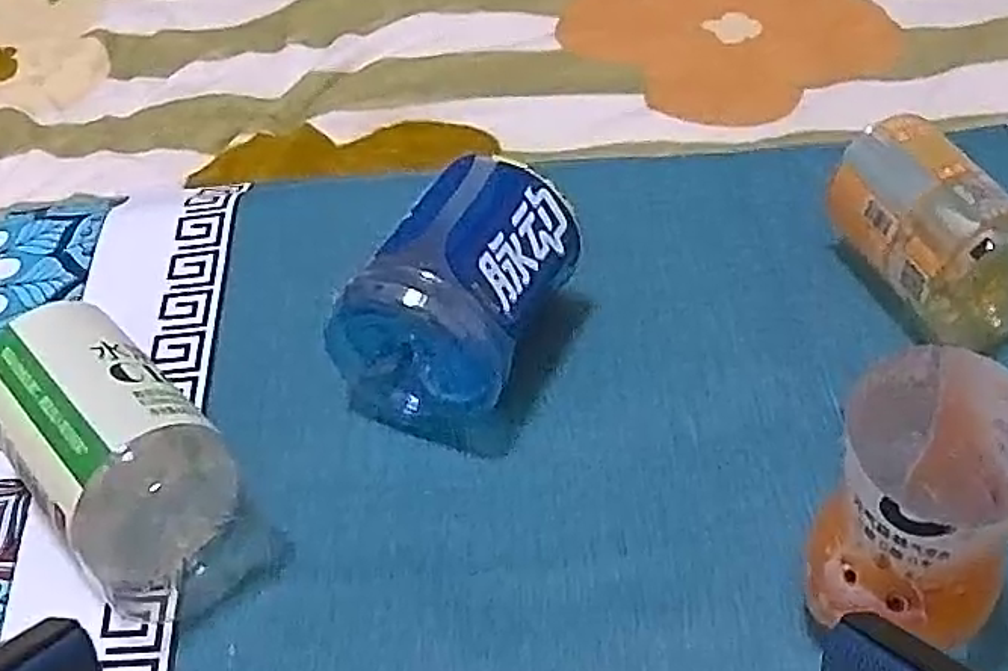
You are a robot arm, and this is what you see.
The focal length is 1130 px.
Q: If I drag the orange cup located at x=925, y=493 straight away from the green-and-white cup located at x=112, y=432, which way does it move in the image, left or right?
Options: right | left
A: right
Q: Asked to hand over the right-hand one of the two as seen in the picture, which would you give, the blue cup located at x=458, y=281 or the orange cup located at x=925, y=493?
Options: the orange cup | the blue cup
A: the orange cup
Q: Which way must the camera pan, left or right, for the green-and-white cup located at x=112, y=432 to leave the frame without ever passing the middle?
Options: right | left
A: right
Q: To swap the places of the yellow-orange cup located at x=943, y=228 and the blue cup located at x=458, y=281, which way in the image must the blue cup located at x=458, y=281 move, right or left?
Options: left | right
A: right
